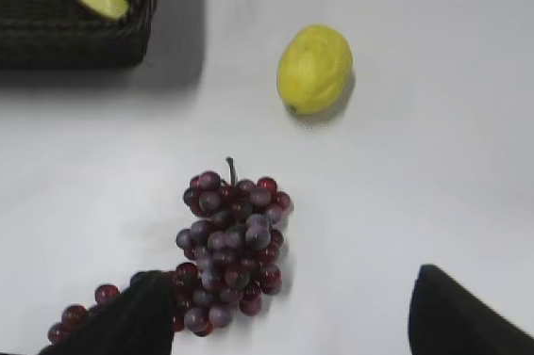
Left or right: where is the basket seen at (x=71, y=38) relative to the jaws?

left

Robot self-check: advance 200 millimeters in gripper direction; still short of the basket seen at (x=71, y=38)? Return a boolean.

true

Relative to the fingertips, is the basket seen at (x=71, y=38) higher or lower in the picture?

higher

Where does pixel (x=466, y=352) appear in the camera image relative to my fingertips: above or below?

below

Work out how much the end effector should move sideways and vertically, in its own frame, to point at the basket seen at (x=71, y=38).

left 156 millimeters / up 46 millimeters

